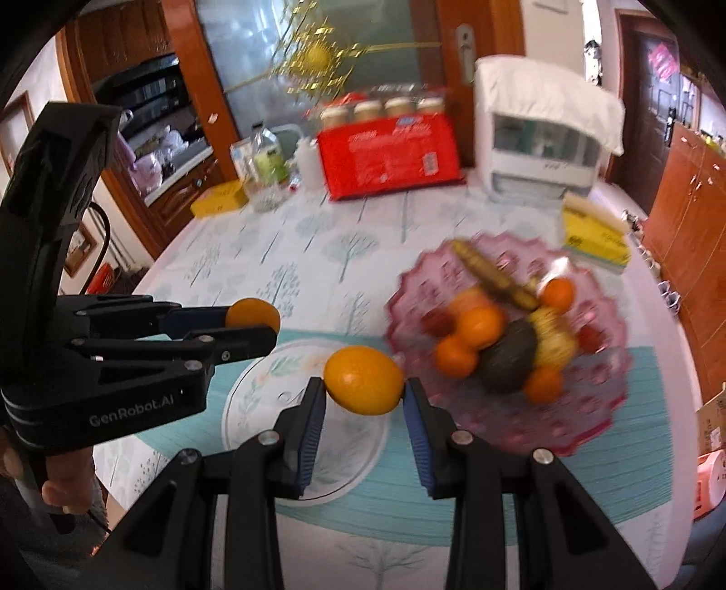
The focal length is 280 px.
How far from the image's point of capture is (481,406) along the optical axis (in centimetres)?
23.8

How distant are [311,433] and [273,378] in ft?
0.842

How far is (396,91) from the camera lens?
20.34 inches

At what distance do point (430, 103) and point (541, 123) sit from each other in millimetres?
226

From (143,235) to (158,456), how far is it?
1.301 m

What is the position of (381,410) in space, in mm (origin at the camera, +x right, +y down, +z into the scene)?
(7, 41, 110)

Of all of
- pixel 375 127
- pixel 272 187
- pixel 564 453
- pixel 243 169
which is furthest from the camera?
pixel 243 169

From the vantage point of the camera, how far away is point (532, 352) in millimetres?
219

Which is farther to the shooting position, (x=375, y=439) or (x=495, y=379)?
(x=375, y=439)

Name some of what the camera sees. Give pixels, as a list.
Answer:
- pink scalloped fruit plate [604,386]

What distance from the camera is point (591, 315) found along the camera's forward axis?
0.246 meters

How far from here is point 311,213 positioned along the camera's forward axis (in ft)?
1.795

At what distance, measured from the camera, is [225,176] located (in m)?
0.761

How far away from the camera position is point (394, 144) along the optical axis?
1.535ft

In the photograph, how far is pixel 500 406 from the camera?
238 millimetres

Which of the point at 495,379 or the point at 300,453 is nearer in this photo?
the point at 300,453

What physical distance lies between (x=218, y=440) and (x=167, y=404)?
272mm

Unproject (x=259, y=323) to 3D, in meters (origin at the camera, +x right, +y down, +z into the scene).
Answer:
(-0.057, 0.006, 0.145)
